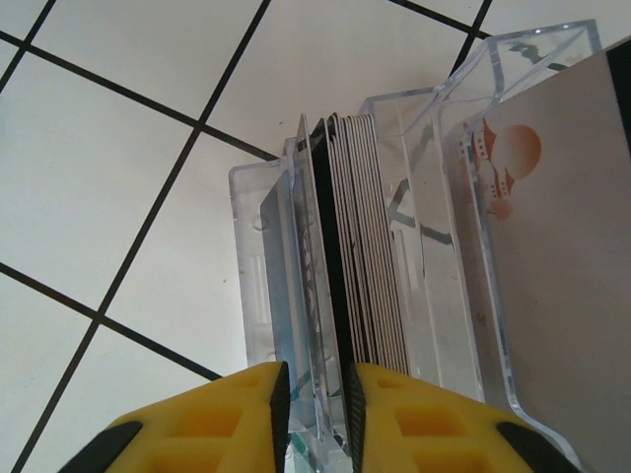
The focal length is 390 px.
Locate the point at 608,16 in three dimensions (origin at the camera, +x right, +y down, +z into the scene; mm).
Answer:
(143, -108, 188)

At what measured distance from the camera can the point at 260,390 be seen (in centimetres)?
7.5

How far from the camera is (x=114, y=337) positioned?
17.4 centimetres

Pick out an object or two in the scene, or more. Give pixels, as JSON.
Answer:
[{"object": "dark card", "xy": [328, 246]}]

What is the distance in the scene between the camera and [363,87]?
0.186m

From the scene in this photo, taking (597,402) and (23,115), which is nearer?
(597,402)

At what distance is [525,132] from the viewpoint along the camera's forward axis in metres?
0.084

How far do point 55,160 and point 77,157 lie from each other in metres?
0.011

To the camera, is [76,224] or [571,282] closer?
[571,282]

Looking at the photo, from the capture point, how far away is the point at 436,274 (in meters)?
0.175

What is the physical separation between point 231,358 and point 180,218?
0.222ft

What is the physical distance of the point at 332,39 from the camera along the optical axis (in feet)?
0.623

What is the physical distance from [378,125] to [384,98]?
0.014 meters

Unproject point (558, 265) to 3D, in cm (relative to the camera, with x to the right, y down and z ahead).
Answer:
(5.0, 0.6, 8.0)

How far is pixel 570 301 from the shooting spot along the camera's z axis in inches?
3.06

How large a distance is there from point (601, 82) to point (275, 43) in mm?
156

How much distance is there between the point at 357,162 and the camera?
101 mm
